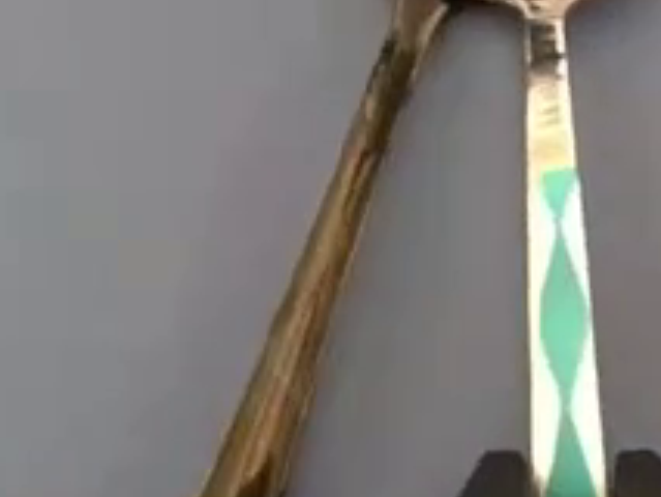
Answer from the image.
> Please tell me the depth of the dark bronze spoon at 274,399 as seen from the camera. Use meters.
about 0.116 meters
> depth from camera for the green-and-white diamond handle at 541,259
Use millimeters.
about 119 millimeters
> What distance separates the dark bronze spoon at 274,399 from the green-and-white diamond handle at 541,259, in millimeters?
about 35 millimeters
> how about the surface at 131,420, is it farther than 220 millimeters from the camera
no
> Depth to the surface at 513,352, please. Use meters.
about 0.116 meters
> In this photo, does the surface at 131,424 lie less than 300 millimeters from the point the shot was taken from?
yes
